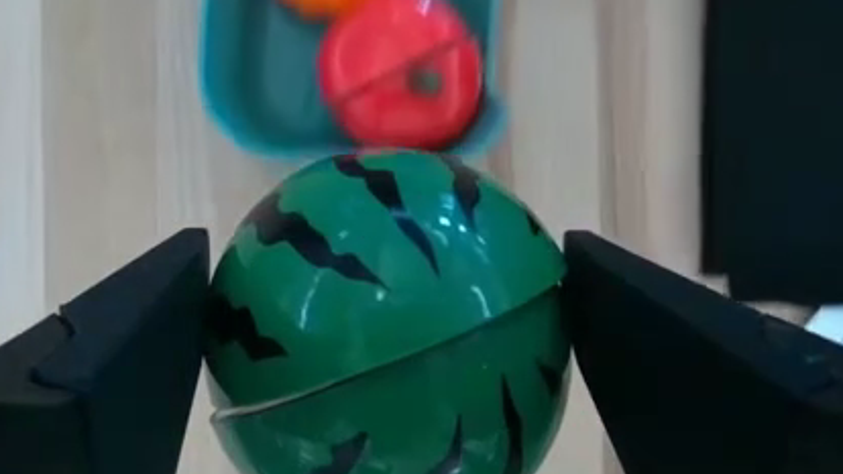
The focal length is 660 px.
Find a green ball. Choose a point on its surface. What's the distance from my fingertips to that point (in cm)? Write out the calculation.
Where the fingertips would meet: pixel (398, 269), depth ≈ 11.0 cm
Green ball: pixel (387, 352), depth ≈ 7.8 cm
Ahead = object depth - fingertip depth = 7.8 - 11.0 = -3.2 cm
Right of the fingertips ≈ -0.4 cm
Down from the fingertips ≈ 0.5 cm
Total distance = √(ahead² + right² + down²) = √((-3.2)² + (-0.4)² + 0.5²) = 3.3 cm
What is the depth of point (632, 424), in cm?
8.6
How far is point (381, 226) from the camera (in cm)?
8.5
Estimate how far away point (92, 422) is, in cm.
6.1
